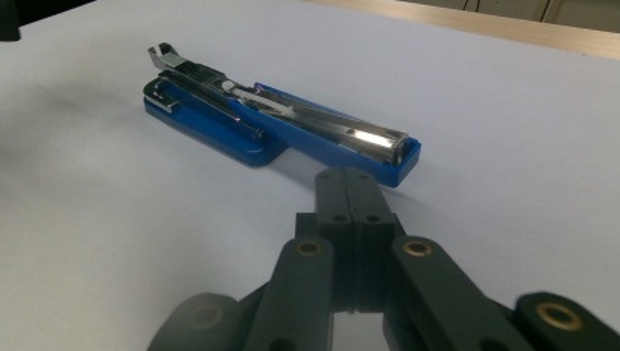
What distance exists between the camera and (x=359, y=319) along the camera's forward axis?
132 mm

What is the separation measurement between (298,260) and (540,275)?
0.126m

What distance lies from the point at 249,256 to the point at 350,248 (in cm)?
9.5

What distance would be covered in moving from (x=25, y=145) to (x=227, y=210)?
0.183 meters

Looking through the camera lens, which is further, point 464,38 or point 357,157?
point 464,38

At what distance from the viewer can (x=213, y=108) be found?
21.6 cm

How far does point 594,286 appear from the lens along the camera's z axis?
13.2 centimetres

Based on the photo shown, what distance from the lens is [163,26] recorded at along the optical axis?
38.4cm

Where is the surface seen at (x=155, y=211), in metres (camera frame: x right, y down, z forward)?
(-0.087, 0.020, 0.186)

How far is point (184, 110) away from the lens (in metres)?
0.236

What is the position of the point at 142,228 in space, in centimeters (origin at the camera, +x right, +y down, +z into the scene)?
(-9.1, 2.9, 17.8)

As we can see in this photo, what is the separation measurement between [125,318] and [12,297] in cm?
6.2

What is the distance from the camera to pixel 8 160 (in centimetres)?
23.4

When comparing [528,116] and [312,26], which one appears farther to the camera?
[312,26]

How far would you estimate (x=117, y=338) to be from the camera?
5.47 inches

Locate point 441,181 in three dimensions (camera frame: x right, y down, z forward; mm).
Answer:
(72, 3, 179)

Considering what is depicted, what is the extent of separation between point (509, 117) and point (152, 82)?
25.7 centimetres

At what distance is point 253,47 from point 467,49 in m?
0.193

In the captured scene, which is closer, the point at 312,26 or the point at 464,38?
the point at 464,38

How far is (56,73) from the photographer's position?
0.325 metres

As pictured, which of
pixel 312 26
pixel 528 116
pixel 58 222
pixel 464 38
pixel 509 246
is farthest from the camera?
pixel 312 26

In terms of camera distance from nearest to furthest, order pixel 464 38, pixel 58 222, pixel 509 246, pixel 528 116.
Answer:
1. pixel 509 246
2. pixel 58 222
3. pixel 528 116
4. pixel 464 38

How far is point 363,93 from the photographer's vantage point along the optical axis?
0.804ft
